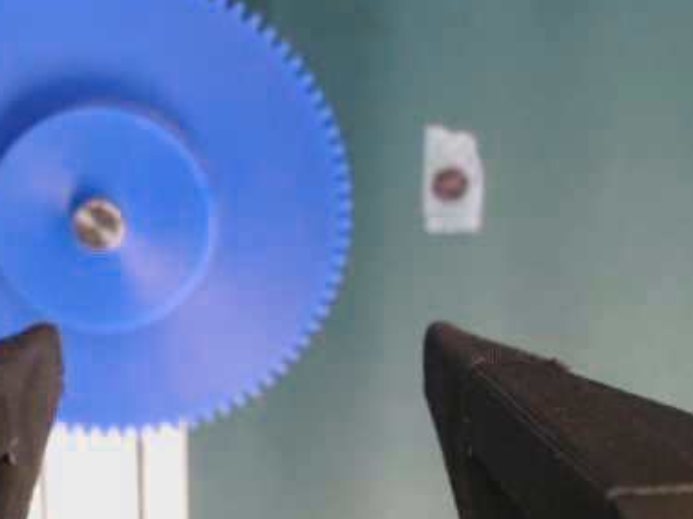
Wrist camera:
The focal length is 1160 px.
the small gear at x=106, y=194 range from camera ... 287 millimeters
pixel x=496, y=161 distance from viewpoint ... 375 millimeters
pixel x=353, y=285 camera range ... 381 millimeters
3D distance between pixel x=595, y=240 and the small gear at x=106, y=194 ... 170 millimeters
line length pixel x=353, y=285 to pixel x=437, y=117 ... 60 millimeters
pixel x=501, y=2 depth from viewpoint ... 364 millimeters
